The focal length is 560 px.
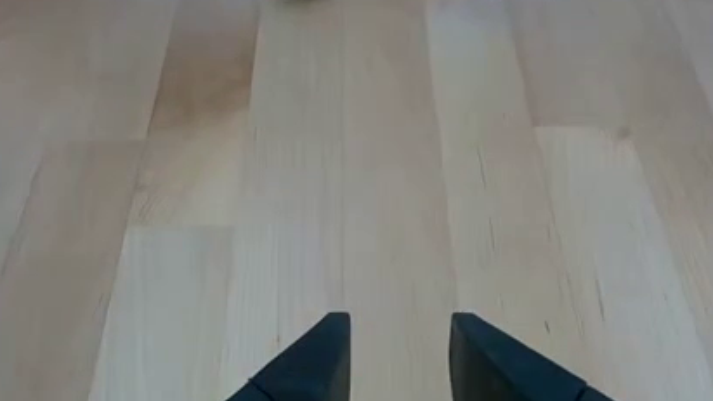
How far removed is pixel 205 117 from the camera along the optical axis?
272mm

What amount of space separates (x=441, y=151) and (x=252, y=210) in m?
0.091

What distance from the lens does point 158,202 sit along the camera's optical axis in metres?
0.245

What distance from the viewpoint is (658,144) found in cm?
26.7

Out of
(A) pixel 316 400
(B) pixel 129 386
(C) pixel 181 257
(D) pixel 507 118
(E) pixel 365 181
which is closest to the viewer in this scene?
(A) pixel 316 400

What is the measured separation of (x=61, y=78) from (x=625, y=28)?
29.9 centimetres

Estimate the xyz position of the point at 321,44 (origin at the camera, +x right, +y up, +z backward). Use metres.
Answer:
(-0.018, 0.082, -0.302)

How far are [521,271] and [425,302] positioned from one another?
4.2cm

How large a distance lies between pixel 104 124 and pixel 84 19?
0.079m

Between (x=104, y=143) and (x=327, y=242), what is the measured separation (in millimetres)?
117

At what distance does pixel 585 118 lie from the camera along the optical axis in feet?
0.904

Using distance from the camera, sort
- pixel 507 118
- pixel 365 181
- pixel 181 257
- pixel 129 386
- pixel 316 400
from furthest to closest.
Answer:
1. pixel 507 118
2. pixel 365 181
3. pixel 181 257
4. pixel 129 386
5. pixel 316 400

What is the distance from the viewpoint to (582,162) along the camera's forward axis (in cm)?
26.1

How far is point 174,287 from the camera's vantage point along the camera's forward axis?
22.2 cm

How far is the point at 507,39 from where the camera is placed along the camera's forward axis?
30.7 centimetres

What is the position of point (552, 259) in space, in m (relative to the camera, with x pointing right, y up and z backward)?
(0.081, -0.025, -0.232)

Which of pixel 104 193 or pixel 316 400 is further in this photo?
pixel 104 193

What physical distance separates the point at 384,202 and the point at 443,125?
0.053m

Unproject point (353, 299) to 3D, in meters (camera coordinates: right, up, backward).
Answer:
(-0.001, -0.039, -0.220)

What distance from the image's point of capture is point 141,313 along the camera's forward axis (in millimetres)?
215

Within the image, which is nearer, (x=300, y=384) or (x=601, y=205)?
(x=300, y=384)

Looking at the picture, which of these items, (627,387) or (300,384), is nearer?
(300,384)

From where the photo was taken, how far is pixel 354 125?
0.270 m
